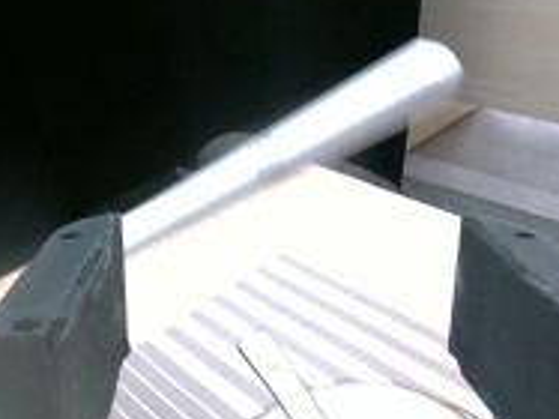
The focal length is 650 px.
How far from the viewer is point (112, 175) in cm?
160.3

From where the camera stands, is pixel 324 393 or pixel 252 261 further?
pixel 252 261

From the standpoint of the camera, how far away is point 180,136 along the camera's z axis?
1729 millimetres

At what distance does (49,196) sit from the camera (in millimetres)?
1482

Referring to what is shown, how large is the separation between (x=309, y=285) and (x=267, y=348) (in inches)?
7.40

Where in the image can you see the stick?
(321,133)

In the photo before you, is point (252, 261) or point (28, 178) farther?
point (28, 178)

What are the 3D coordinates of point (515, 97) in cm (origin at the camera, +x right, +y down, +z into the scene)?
(58.9, -28.1, 167.7)

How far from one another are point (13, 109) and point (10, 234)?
0.292 metres

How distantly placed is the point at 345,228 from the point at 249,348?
26.3 cm

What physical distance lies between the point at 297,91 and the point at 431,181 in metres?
0.504

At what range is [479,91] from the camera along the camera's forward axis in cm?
174.0

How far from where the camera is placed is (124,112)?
156.5 cm

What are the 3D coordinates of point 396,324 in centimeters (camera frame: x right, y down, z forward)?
(7.8, 7.8, 44.6)

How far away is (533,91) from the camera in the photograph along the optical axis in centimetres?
163.6

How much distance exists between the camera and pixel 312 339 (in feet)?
1.446

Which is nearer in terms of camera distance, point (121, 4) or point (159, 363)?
point (159, 363)

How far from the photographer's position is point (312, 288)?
0.488m
